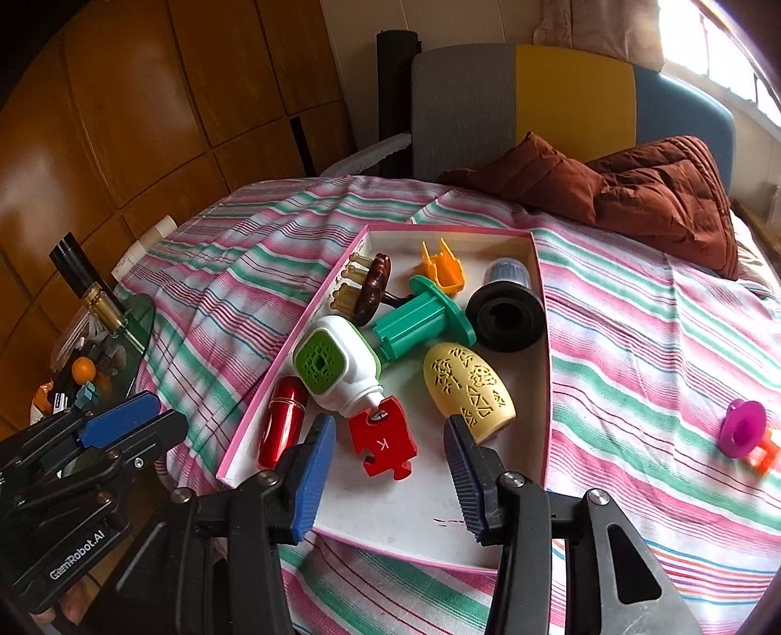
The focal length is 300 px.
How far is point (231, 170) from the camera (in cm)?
84.2
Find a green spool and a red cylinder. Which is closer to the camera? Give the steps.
Green spool: at (420, 323), depth ≈ 21.0 cm
Red cylinder: at (283, 425), depth ≈ 18.4 cm
Depths: 18.4 < 21.0
Closer to the camera: red cylinder
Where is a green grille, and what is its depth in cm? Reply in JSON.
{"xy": [337, 367], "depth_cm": 18.0}
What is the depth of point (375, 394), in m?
0.181
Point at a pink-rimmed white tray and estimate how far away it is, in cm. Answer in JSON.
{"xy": [391, 518], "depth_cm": 15.4}
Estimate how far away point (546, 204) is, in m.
0.337
